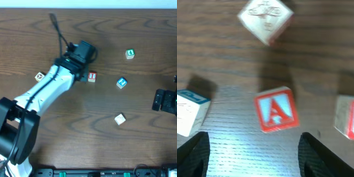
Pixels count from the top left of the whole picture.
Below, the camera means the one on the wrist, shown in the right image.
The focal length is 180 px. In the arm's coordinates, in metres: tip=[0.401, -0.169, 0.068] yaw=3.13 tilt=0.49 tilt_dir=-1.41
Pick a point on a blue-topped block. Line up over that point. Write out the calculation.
Blue-topped block: pixel (183, 112)
Spot straight below the gripper: (256, 122)
Offset right in the picture ~ -0.060 m
Offset up in the picture ~ 0.006 m
Picture right, in the arm's axes = (cos(yaw), sin(yaw)) = (cos(3.13), sin(3.13)) = (-1.000, 0.012)
Picture up, in the arm's axes = (-sin(yaw), cos(yaw)) = (-0.012, -1.000)
Move = offset right * picture right + offset up * picture up = -0.060 * (-1.000, 0.012) + 0.006 * (-0.012, -1.000) = (0.060, -0.007) m
Goal = tip + move = (0.401, -0.169) + (0.060, -0.007) = (0.461, -0.176) m
Length of the move = sqrt(0.060**2 + (-0.007)**2) = 0.060 m
Lined up before moving (within 0.02 m)? 0.060 >= 0.02, so no
